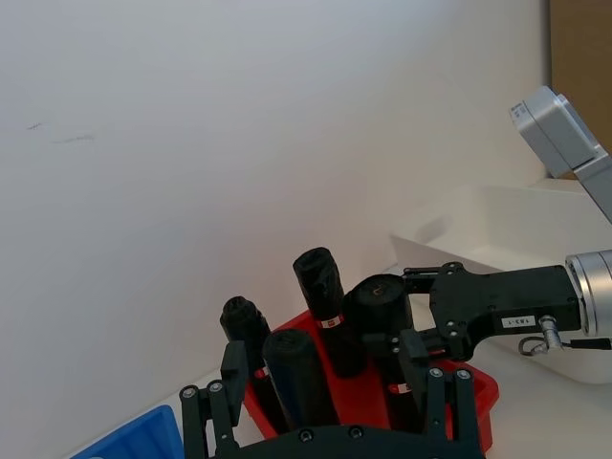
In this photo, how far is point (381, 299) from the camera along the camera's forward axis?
1.001 feet

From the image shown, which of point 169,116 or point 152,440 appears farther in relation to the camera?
point 169,116

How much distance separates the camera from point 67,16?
39.2 centimetres

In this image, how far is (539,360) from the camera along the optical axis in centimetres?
38.6

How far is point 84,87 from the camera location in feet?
1.341

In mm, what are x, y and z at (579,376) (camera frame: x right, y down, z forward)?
(256, 143, 351)

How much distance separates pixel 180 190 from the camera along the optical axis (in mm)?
474

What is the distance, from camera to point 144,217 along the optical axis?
0.459 metres

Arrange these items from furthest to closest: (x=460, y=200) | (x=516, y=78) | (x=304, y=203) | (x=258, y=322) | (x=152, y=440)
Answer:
(x=516, y=78) → (x=460, y=200) → (x=304, y=203) → (x=152, y=440) → (x=258, y=322)

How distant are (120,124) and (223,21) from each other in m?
0.180

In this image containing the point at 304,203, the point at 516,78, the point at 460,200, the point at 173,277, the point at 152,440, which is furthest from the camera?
the point at 516,78

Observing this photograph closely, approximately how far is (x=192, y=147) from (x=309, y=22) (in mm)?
239

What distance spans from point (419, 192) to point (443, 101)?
0.538 ft

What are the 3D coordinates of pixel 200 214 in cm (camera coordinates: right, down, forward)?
(-14.0, -1.2, 49.1)

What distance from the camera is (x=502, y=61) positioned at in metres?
0.711

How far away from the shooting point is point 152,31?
431 mm

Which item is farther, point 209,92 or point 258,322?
point 209,92

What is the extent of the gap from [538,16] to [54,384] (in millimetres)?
1010

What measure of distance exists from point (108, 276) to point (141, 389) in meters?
0.161

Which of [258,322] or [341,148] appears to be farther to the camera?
[341,148]

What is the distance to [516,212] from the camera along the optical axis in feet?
1.805

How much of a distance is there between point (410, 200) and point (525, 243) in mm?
191

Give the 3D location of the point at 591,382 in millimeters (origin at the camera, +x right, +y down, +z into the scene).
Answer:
(264, 148, 347)
